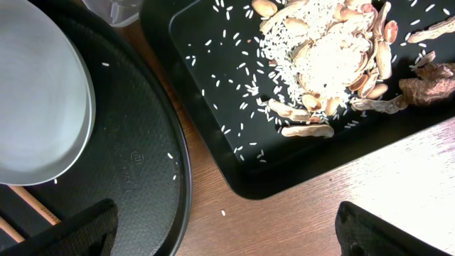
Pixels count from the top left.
### In the approach direction, what's the distance between the fingertips and the black rectangular tray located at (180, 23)? Give it in m.
about 0.155m

### In the picture from the camera on the wrist, what's the up/down difference between the black rectangular tray and the gripper's direction line? Give it in m.
up: 0.070m

### By how much, and which way, is the black rectangular tray off to the side of the gripper? Give it in m.
left: 0.041m

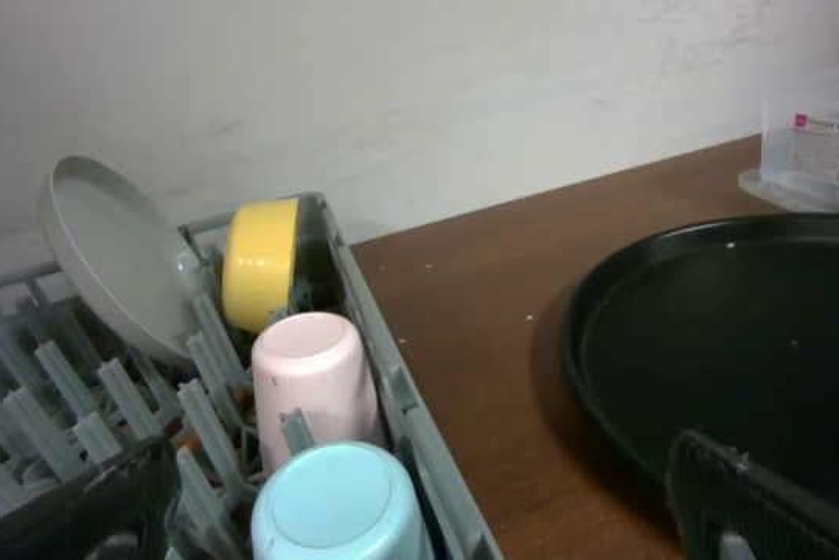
### In the approach direction, what's the distance between the fingertips and the pink cup? Give it in m.
about 0.131m

### By how much, and which way, is the pink cup off to the side of the gripper? Give it in m.
left: 0.055m

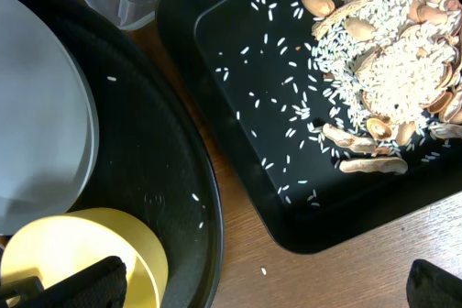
### In the approach direction, what's the distance between the fingertips and the black rectangular tray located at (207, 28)? Give it in m.
about 0.154m

### By how much, and which way, is the black rectangular tray off to the side of the gripper? Give it in m.
left: 0.041m

